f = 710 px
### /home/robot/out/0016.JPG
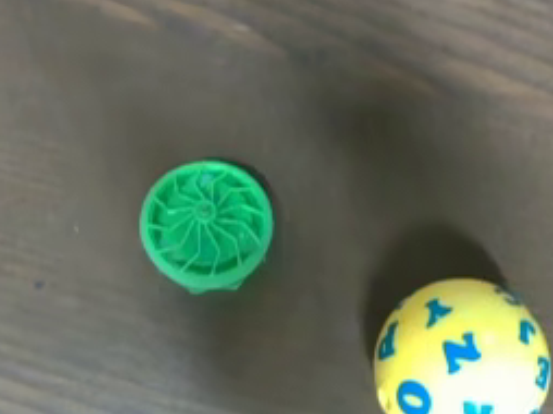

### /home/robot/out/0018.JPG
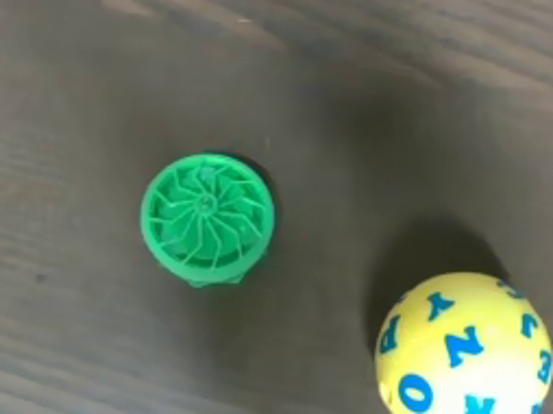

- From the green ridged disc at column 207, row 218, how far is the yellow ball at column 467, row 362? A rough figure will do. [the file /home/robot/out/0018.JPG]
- 113 millimetres
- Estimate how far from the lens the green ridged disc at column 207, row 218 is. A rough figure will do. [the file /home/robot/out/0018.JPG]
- 276 millimetres
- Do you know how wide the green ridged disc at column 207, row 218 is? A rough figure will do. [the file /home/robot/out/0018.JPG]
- 52 millimetres
